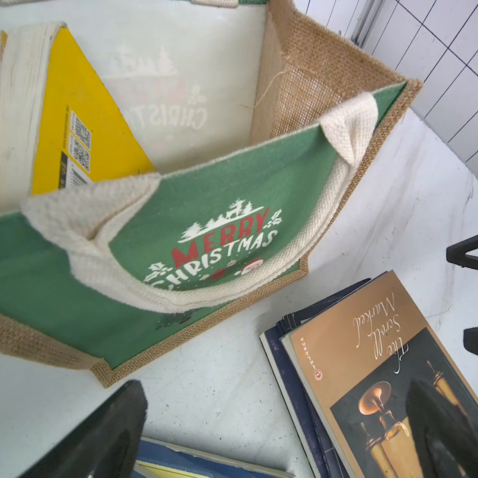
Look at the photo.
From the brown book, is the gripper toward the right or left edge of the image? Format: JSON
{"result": "left"}
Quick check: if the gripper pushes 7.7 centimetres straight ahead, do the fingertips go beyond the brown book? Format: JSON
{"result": false}
